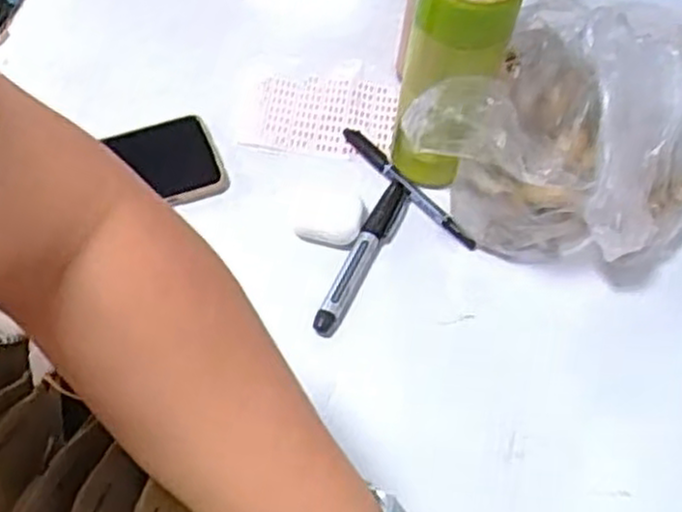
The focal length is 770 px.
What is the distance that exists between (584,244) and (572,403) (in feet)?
0.417

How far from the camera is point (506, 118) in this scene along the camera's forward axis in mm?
497

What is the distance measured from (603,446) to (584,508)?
0.043m

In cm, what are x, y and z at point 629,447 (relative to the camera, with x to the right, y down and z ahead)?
(19.1, 12.7, 51.8)

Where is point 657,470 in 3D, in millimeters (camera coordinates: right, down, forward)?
(205, 140, 510)

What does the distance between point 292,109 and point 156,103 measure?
184 millimetres

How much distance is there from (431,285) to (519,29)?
0.775 ft

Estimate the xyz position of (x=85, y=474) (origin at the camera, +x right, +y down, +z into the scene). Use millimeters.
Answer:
(-116, 99, 342)

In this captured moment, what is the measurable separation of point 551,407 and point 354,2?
0.443 metres

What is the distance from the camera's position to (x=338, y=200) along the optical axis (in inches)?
22.93

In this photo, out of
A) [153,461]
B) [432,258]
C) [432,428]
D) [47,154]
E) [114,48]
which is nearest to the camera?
[47,154]

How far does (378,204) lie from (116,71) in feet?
1.149

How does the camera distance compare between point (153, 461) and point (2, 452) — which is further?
point (2, 452)

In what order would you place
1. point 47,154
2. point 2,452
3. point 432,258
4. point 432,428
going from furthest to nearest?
1. point 432,258
2. point 432,428
3. point 2,452
4. point 47,154

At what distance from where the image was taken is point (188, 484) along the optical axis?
315 mm

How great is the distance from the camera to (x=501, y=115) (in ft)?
1.626

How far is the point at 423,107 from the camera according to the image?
0.483 metres

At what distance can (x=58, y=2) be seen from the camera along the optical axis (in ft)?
2.528

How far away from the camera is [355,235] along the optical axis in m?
0.576

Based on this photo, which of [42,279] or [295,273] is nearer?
[42,279]

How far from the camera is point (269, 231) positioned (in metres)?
0.584

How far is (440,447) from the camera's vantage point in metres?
0.517

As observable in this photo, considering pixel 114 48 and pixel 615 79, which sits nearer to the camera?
pixel 615 79
